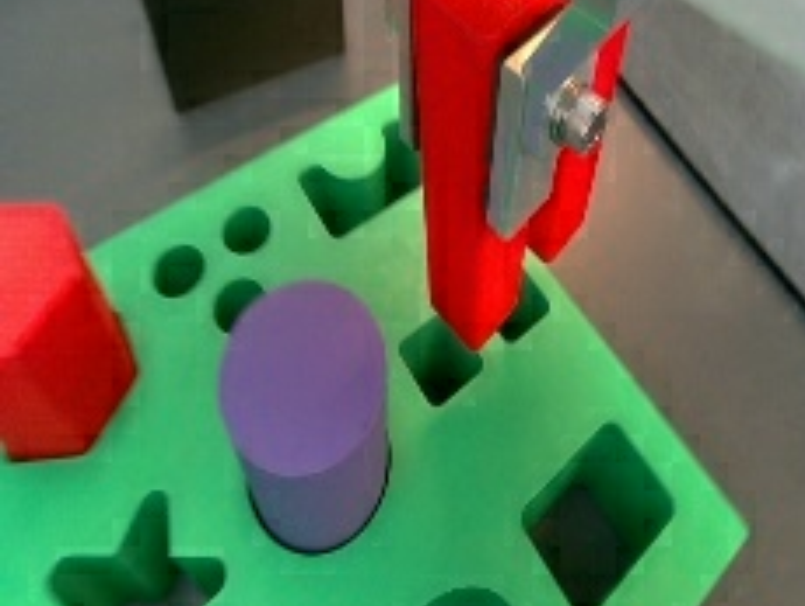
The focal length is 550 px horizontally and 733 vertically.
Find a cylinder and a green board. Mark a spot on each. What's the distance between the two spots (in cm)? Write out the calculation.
Cylinder: pixel (302, 373), depth ≈ 16.3 cm
Green board: pixel (491, 450), depth ≈ 20.9 cm
Offset across the image ≈ 6.7 cm
Depth offset = 20.9 - 16.3 = 4.6 cm
Total distance = √(offset across the image² + depth offset²) = √(6.7² + 4.6²) = 8.1 cm
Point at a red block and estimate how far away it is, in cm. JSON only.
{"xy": [68, 366], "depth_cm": 17.9}
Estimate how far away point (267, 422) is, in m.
0.155
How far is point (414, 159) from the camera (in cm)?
29.6
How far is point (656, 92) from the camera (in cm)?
37.3
